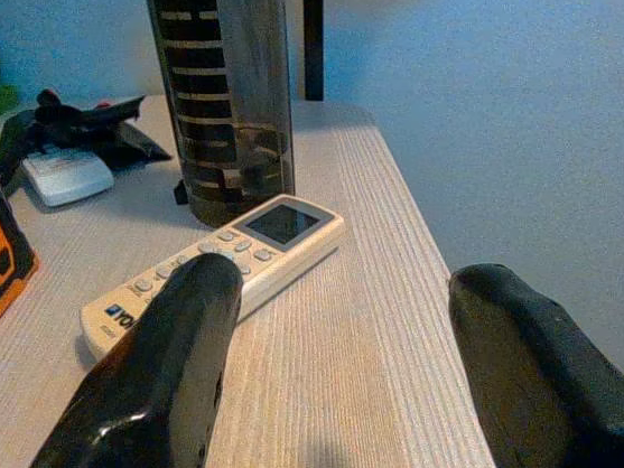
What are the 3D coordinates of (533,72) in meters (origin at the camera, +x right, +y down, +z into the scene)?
(0.275, -0.201, 0.569)

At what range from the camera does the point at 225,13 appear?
9.00 inches

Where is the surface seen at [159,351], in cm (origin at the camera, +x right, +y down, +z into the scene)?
(-2.2, 1.7, 6.4)

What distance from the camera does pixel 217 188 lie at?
0.282 metres

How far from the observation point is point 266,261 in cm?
22.9

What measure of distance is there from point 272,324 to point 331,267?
5.5cm

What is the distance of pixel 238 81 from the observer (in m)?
0.250

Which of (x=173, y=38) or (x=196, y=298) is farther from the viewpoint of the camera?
(x=173, y=38)

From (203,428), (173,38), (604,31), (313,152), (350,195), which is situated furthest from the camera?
(604,31)

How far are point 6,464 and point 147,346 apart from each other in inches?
5.85

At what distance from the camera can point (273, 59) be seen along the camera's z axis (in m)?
0.255

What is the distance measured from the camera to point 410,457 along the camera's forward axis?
0.525 feet

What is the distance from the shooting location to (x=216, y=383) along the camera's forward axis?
84 mm

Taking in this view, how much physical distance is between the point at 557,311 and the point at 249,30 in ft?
0.705

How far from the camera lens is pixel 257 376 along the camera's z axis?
0.192m

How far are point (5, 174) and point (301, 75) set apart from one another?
1.078 ft

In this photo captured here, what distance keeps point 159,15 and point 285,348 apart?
0.593 ft

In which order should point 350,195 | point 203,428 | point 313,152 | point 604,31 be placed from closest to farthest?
point 203,428, point 350,195, point 313,152, point 604,31

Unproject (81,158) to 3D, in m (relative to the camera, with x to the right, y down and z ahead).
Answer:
(-0.180, -0.059, 0.354)

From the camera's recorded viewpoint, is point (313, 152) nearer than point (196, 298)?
No

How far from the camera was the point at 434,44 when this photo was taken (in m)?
0.547

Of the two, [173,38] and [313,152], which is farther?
[313,152]

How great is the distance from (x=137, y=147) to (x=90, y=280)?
158mm
